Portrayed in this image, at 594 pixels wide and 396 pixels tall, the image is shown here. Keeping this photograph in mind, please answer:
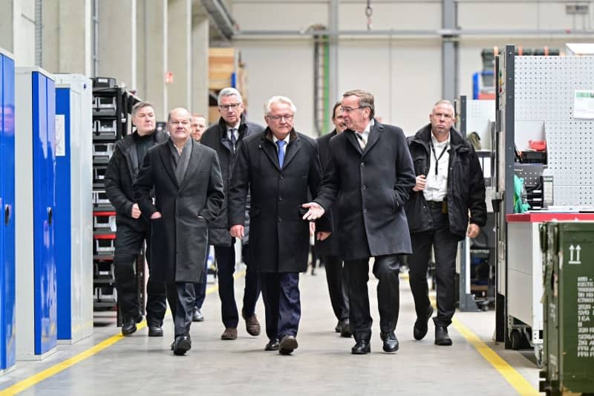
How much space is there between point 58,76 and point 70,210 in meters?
1.31

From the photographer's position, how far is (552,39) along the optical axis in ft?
180

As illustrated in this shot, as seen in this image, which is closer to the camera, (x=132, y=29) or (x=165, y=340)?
(x=165, y=340)

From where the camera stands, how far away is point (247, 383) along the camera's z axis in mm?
12695

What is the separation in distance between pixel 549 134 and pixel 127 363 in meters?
4.00

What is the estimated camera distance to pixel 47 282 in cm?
1547

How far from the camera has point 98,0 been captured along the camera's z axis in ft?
103

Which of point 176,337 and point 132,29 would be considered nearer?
point 176,337

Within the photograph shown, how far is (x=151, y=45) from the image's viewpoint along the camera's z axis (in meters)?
35.8

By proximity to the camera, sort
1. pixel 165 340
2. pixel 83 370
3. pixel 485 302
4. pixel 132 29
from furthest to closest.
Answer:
pixel 132 29 > pixel 485 302 > pixel 165 340 > pixel 83 370

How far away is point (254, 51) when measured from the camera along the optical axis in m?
55.3

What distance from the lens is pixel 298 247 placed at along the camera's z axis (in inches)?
610

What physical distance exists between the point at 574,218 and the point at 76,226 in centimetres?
534

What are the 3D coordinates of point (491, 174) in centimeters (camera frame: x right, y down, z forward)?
(166, -20, 1726)

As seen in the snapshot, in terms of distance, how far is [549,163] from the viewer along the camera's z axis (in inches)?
637

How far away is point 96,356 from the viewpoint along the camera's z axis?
15452mm

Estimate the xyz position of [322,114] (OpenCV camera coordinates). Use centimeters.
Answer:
(70, -228, 5497)

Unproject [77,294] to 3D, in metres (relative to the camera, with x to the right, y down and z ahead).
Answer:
(-1.88, 0.83, 17.31)

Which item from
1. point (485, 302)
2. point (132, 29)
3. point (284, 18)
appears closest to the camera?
point (485, 302)

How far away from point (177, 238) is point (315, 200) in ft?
3.68

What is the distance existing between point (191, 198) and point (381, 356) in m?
1.96

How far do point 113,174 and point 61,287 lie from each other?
1436 mm

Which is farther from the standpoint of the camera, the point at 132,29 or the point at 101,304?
the point at 132,29
